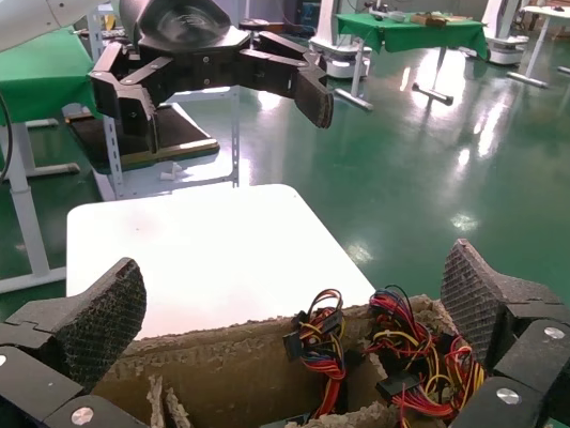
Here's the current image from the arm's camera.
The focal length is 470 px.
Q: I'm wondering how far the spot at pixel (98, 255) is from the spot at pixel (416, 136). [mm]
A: 2804mm
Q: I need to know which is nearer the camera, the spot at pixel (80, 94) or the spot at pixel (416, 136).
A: the spot at pixel (80, 94)
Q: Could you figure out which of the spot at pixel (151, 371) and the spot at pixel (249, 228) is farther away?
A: the spot at pixel (249, 228)
